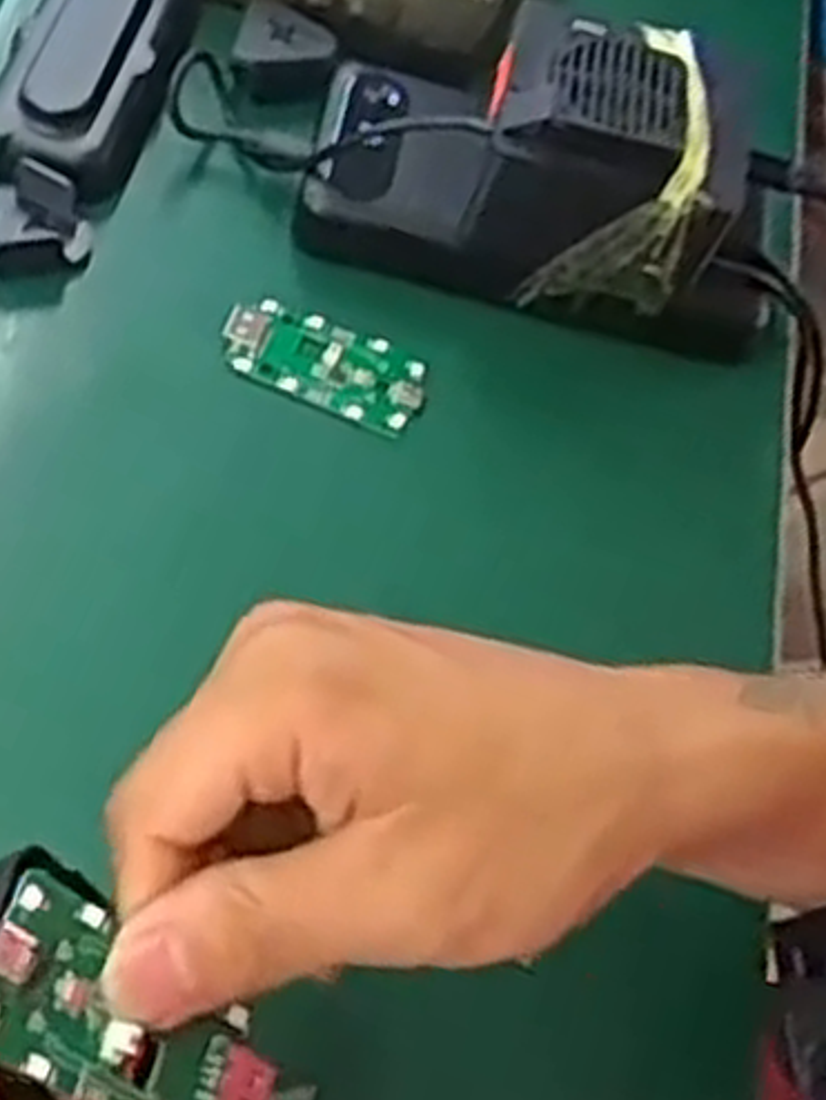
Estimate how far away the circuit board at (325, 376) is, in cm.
49.9
